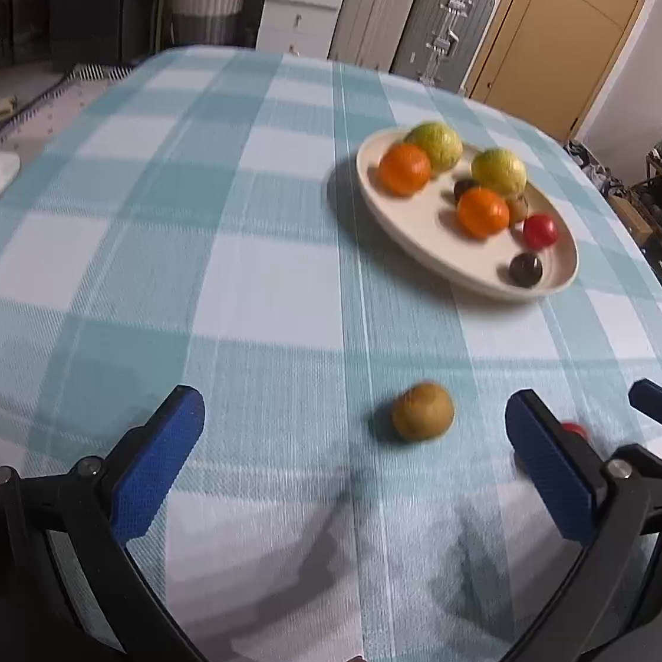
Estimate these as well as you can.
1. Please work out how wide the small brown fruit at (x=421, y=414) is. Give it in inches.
1.2 inches.
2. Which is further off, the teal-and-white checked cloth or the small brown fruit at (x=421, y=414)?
The teal-and-white checked cloth.
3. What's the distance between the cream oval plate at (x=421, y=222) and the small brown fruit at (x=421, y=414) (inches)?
7.3 inches.
